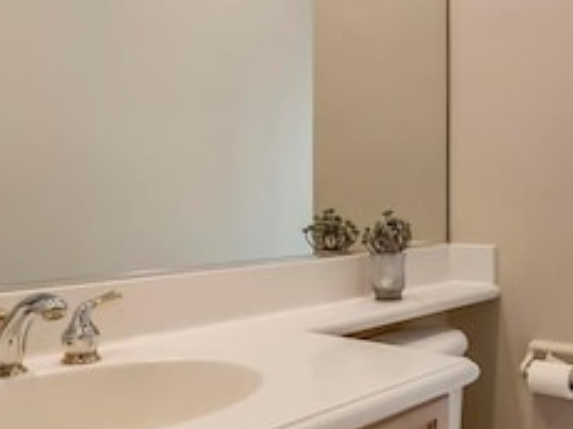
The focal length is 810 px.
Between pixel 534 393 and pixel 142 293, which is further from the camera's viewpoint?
pixel 534 393

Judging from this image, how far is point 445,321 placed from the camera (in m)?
2.09

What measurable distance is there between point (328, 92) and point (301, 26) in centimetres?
17

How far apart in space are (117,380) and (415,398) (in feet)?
1.48

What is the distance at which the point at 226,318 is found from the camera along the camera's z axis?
1597mm

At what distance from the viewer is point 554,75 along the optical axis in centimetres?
192

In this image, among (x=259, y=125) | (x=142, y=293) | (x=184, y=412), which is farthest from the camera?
(x=259, y=125)

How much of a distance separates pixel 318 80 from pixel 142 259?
66cm

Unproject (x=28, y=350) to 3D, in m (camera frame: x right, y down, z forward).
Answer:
(-0.38, 0.21, 1.31)

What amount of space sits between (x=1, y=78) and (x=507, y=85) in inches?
47.3

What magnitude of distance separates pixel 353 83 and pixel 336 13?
0.56ft

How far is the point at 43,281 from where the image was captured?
1360mm

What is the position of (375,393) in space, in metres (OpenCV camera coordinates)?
(0.11, 0.22, 1.00)

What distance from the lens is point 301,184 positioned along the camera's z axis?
1.86 m

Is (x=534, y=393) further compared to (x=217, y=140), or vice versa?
(x=534, y=393)

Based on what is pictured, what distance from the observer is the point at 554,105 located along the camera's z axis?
1922 mm

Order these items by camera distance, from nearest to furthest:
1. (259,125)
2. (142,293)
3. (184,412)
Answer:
(184,412) → (142,293) → (259,125)

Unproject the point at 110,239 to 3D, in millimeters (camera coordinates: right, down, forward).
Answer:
(-287, 43, 1450)

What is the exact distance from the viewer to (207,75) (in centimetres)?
161

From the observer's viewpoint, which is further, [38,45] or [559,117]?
[559,117]

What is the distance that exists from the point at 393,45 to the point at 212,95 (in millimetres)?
646

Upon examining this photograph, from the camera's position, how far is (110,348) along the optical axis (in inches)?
54.6

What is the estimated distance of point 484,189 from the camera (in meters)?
2.05
